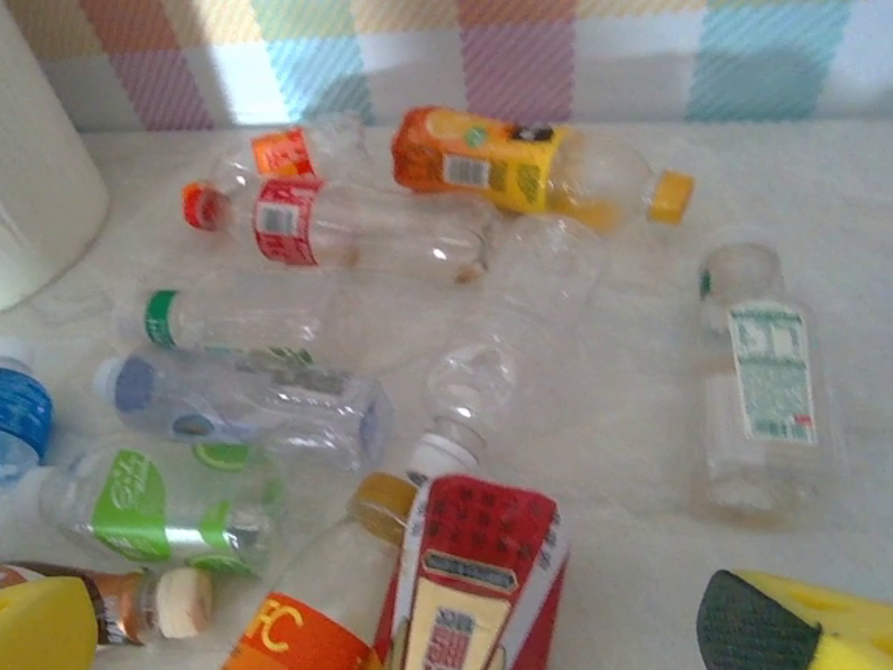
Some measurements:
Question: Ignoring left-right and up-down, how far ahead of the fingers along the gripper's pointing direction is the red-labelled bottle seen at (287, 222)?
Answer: Approximately 346 millimeters

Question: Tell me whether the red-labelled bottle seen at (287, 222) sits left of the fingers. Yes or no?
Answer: Yes

